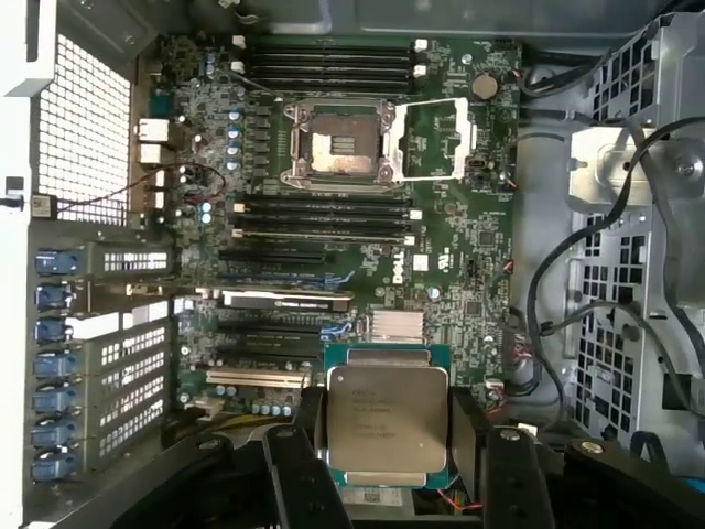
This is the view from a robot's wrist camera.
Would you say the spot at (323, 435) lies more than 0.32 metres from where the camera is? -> no
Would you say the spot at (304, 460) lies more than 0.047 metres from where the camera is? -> yes
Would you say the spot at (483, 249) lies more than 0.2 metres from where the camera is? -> yes
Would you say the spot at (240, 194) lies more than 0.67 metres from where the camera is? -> no
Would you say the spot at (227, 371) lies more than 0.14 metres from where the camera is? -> yes
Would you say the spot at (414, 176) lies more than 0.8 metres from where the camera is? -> no
